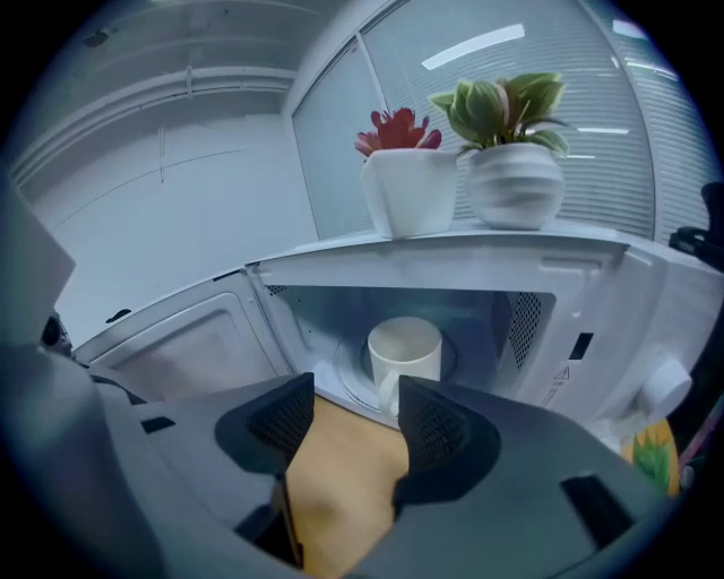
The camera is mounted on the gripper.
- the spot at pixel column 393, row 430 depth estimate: 0.204 meters
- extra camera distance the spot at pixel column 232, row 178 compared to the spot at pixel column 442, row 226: 1.127 meters
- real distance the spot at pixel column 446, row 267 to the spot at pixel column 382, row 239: 0.042 meters
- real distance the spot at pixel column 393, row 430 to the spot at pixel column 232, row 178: 2.041 meters
